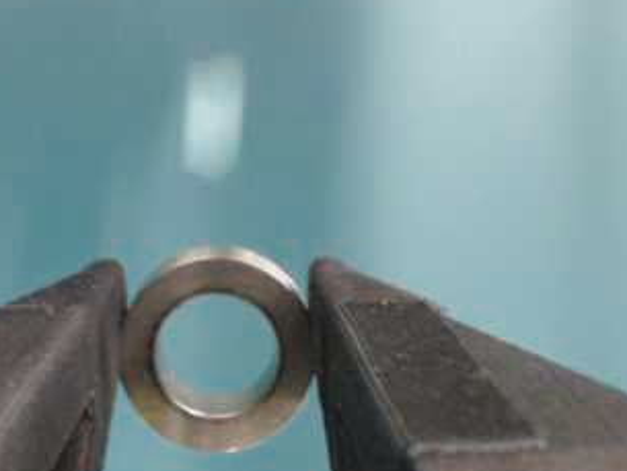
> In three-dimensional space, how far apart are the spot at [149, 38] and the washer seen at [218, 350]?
6.1 centimeters
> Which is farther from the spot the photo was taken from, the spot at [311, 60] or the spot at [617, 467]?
The spot at [311, 60]
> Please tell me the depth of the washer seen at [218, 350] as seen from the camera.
21.9 centimeters
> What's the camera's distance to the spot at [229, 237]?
22.6 centimeters
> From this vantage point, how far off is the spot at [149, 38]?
23.9 centimeters
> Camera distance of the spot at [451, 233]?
23.2 centimeters
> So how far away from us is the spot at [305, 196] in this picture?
23.1 centimeters
